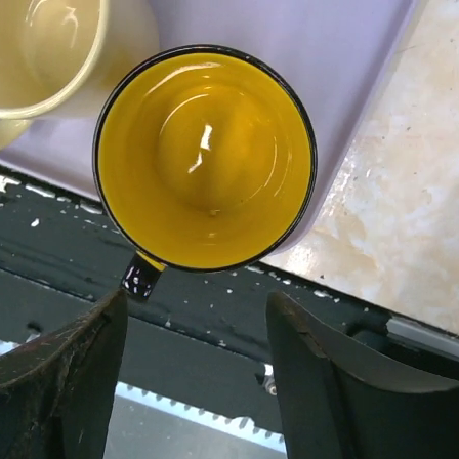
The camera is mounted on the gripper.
Q: left or right of the jaws: the lavender tray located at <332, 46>
A: right
Q: How far should the end effector advance along its axis to be level with the yellow cup located at <206, 153>?
A: 110 millimeters
Q: what's the side-to-side gap from the fingers to the yellow cup located at <206, 153>
A: right by 3 millimeters
Q: What's the z-distance of the lavender tray from the camera?
A: 216 millimeters
